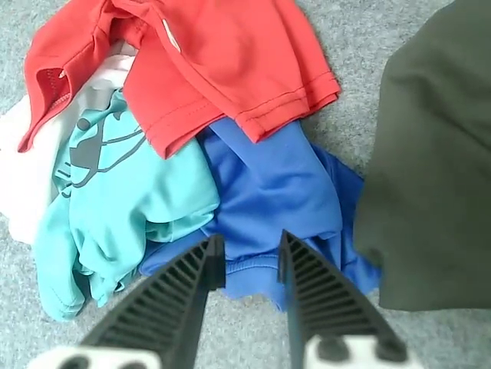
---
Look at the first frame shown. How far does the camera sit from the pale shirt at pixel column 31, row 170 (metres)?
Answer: 0.284 meters.
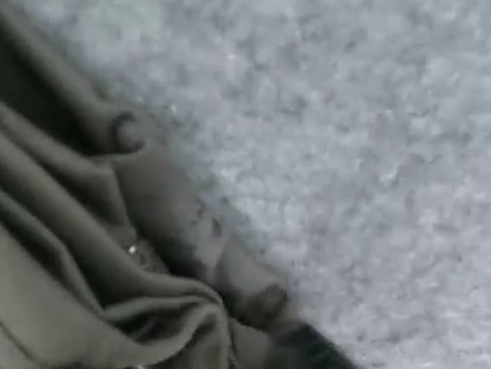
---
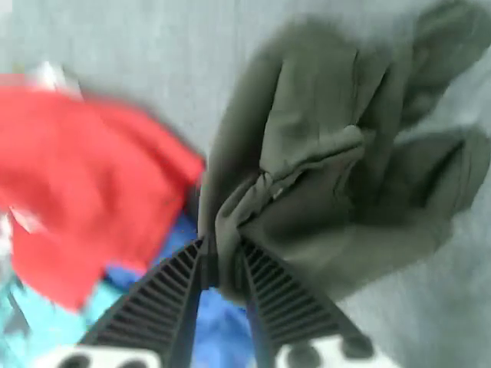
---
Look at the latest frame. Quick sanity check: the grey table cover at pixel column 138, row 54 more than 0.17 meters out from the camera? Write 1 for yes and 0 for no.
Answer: 1
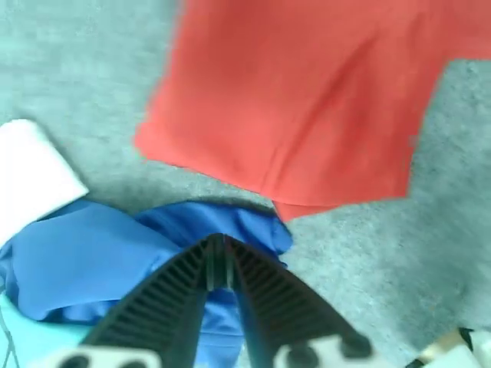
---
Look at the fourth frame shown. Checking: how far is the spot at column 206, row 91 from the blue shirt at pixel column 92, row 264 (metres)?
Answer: 0.127 meters.
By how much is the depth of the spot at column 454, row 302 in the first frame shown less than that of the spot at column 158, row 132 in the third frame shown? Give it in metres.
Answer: 0.067 meters.
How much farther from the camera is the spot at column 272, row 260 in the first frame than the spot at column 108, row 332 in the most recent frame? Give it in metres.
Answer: 0.142 meters.
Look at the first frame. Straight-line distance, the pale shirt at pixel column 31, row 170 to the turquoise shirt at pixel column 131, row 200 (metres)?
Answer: 0.116 meters.
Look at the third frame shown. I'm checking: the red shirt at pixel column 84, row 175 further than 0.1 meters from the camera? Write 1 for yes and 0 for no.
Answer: 1
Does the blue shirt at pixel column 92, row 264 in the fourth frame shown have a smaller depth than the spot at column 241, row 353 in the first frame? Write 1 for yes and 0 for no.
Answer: 1
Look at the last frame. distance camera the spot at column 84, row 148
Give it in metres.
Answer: 0.254 meters.
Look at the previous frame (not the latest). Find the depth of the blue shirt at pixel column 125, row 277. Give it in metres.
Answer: 0.242 meters.
